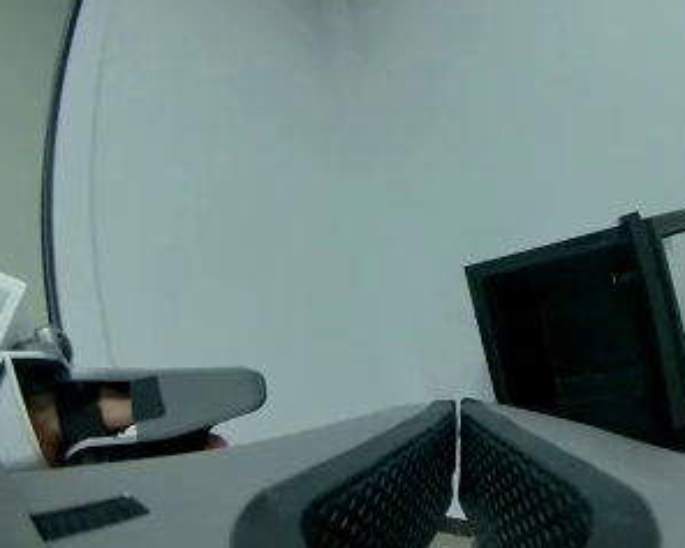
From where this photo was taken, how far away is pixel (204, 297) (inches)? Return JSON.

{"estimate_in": 40.9}

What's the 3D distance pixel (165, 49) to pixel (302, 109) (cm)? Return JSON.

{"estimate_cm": 54.7}

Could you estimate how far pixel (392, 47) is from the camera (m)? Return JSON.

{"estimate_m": 1.245}

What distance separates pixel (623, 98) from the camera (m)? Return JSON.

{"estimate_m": 0.663}

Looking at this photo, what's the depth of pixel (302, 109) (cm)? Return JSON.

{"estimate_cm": 135.0}

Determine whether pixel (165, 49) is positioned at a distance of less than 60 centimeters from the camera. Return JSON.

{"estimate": false}

